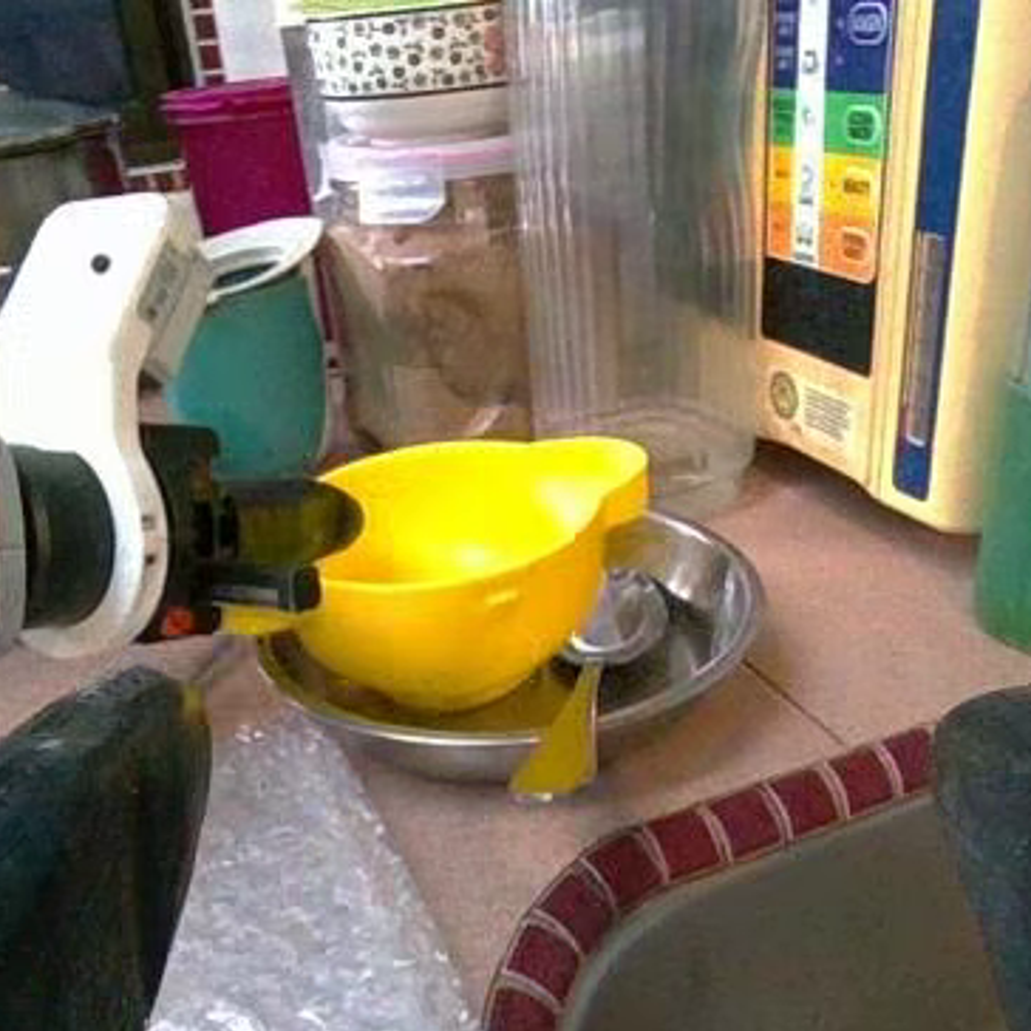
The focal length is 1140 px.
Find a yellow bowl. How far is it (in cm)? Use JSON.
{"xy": [468, 579], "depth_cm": 30.3}
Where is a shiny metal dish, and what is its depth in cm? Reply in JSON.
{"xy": [706, 579], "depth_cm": 37.8}
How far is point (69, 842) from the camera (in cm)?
7.0
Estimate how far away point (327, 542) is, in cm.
33.3
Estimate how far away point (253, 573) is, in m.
0.297
